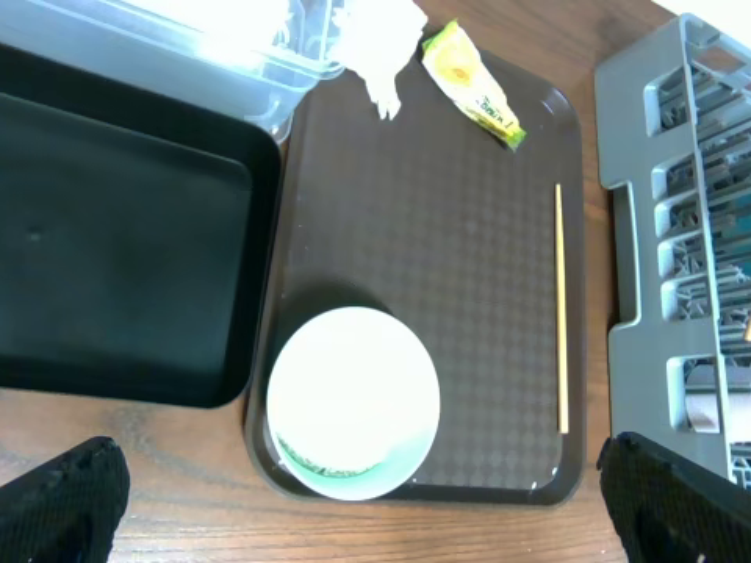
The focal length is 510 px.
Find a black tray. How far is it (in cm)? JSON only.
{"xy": [66, 196], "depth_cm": 31.4}
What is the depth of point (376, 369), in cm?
36.2
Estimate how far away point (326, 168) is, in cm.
39.7
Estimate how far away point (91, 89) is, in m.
0.310
